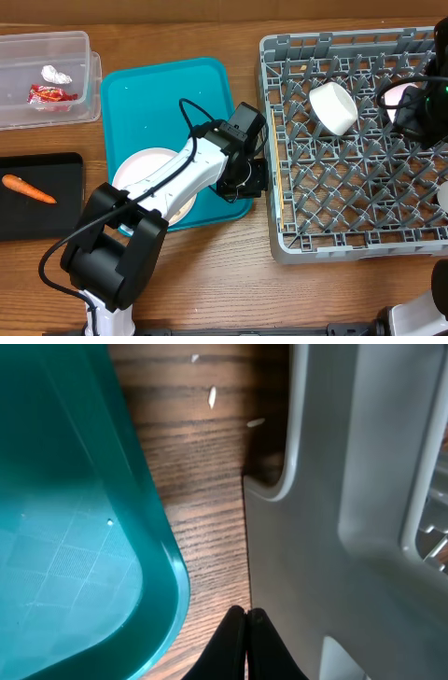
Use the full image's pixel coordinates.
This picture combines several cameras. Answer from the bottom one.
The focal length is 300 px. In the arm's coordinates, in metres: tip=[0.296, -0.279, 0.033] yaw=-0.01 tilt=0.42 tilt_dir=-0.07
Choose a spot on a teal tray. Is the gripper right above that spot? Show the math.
Teal tray: at (32, 530)
Spot straight below the gripper: (205, 549)
Error right in the image ≈ -0.057 m
Error up in the image ≈ 0.023 m
Image right, in the arm's axes = (cos(yaw), sin(yaw)) = (cos(-0.01), sin(-0.01)) = (1.000, -0.010)
Image up, in the arm's axes = (-sin(yaw), cos(yaw)) = (0.010, 1.000)
Move = error right · image right + error up · image up = -0.057 · (1.000, -0.010) + 0.023 · (0.010, 1.000) = (-0.057, 0.024) m
Target = tip + move = (0.296, -0.279) + (-0.057, 0.024) = (0.239, -0.255) m
Distance to move = √((-0.057)² + 0.024²) = 0.062 m
Lined up (within 0.02 m)? 0.062 ≥ 0.02, so no
